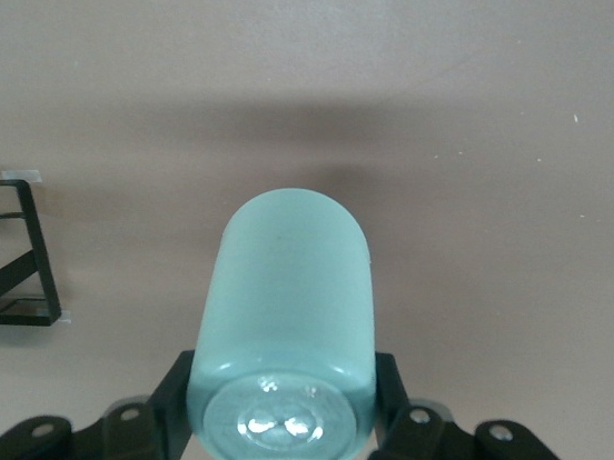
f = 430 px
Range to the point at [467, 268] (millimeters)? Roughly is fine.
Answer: 361 mm
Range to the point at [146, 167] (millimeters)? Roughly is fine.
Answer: 341 mm
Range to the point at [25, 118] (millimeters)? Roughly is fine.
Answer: 331 mm
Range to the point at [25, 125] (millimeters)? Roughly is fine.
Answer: 333 mm
